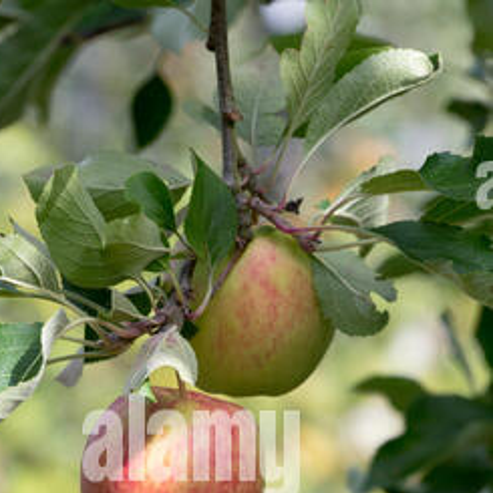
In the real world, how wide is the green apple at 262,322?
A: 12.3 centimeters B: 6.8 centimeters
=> B: 6.8 centimeters
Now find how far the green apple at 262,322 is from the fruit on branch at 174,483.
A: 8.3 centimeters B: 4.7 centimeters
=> A: 8.3 centimeters
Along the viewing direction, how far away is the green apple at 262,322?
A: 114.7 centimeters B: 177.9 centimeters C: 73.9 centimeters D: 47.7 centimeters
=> C: 73.9 centimeters
